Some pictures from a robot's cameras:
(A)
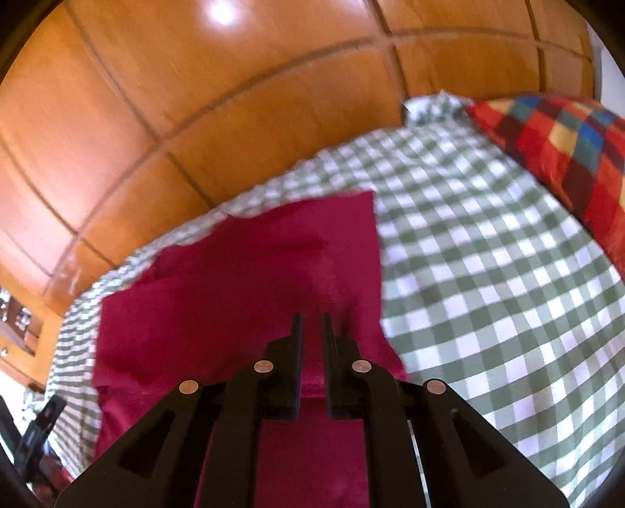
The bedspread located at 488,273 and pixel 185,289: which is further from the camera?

pixel 185,289

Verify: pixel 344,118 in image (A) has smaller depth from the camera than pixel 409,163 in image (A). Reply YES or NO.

NO

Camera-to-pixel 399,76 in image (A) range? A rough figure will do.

Around 28 centimeters.

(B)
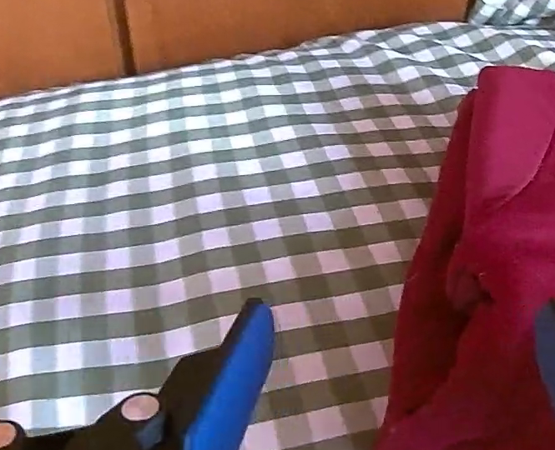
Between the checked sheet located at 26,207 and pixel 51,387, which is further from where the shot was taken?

The checked sheet located at 26,207, it's more distant.

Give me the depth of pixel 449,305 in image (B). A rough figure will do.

About 19 centimeters from the camera.

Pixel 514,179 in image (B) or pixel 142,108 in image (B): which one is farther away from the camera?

Pixel 142,108 in image (B), I'd say.

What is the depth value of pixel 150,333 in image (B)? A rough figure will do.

Estimated at 25 centimeters.

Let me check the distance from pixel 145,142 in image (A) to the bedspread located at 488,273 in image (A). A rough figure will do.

50 centimeters or so.

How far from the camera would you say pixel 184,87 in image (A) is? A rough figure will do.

It's about 26 centimeters away.

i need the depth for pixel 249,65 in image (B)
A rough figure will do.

That's 43 centimeters.

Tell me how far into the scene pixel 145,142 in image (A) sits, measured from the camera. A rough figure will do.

The depth is 31 centimeters.

